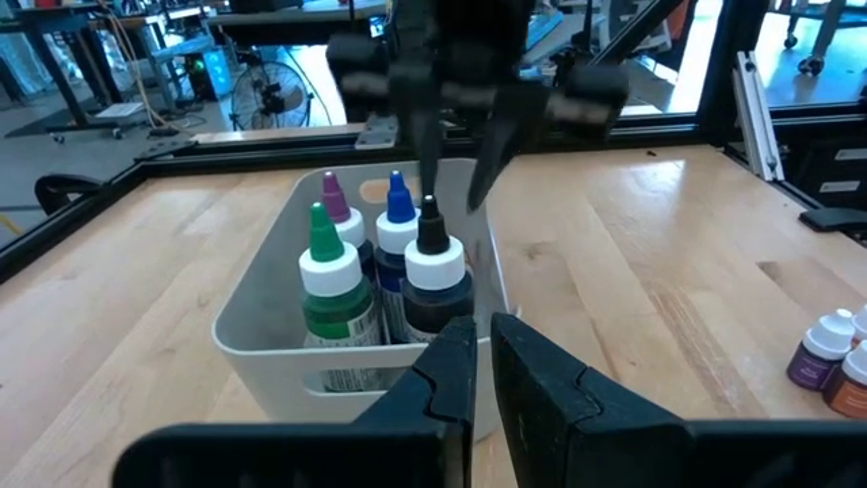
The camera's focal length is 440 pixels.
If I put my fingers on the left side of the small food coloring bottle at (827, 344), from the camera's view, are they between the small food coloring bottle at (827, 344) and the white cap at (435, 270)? yes
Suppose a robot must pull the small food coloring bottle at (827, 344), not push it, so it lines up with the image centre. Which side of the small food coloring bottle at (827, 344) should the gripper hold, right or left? left
